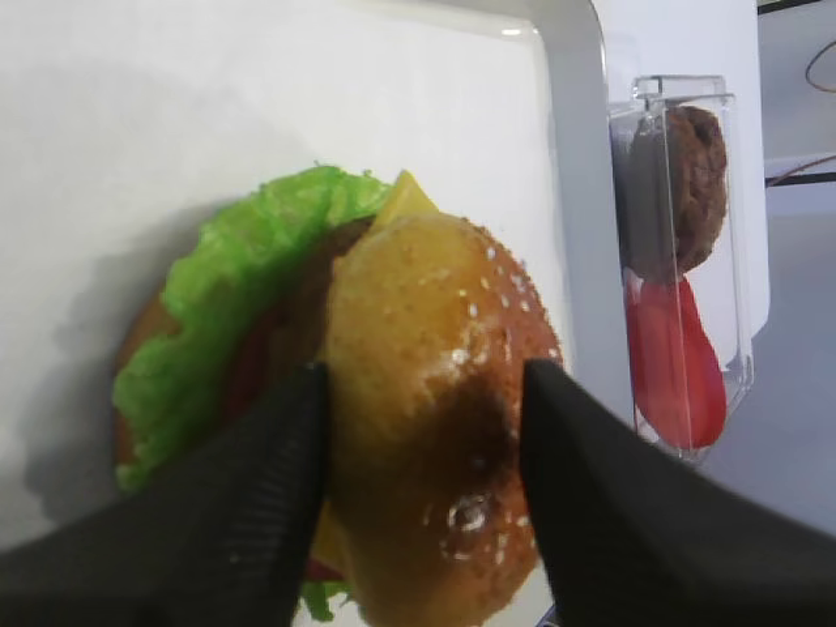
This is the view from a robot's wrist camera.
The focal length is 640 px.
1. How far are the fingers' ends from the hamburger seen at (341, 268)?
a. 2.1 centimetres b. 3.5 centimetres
b
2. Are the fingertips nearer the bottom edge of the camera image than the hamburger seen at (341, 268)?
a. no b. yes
b
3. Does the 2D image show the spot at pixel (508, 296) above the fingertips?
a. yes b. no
a
